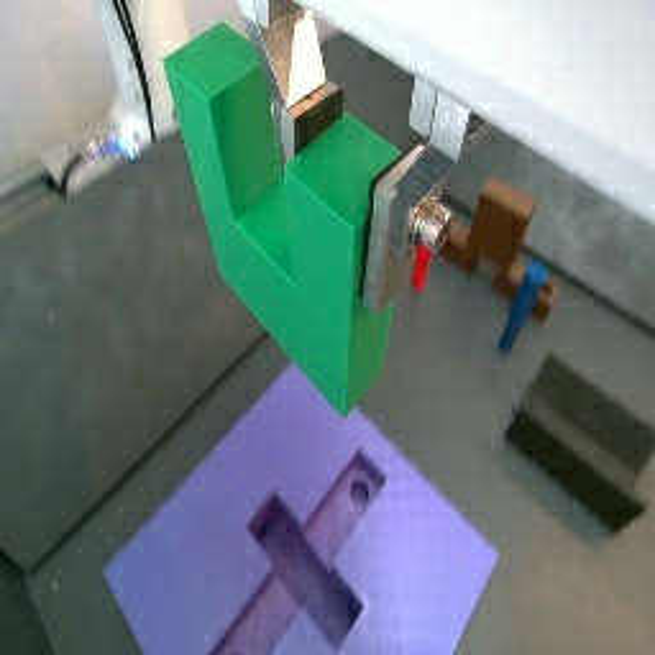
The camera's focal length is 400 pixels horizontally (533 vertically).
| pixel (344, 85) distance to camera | 56.3 cm |
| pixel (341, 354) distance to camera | 16.9 cm |
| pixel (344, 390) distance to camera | 18.5 cm |
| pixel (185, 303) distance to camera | 44.7 cm |
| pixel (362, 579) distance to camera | 31.9 cm |
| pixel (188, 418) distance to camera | 45.0 cm |
